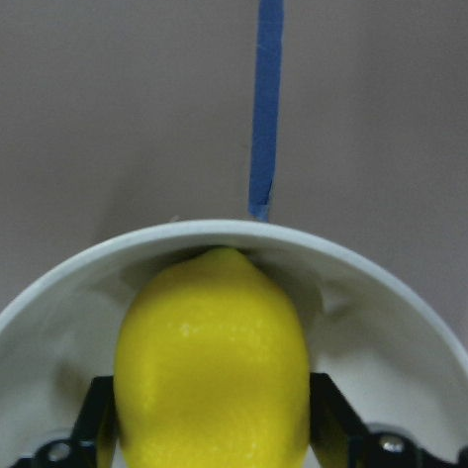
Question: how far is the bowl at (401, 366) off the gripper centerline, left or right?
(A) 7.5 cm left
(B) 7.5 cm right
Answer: (B)

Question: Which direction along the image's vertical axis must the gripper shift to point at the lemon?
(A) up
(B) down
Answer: (A)

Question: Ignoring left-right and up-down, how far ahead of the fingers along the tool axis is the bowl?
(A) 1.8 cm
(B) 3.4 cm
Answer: (A)

